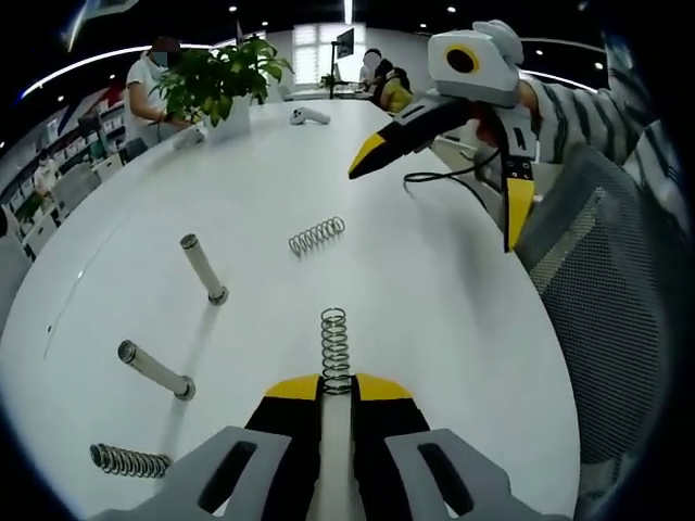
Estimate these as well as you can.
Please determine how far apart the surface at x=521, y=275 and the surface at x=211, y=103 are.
approximately 27.5 inches
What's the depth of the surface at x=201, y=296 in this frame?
approximately 6.3 inches
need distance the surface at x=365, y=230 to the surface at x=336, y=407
approximately 6.3 inches
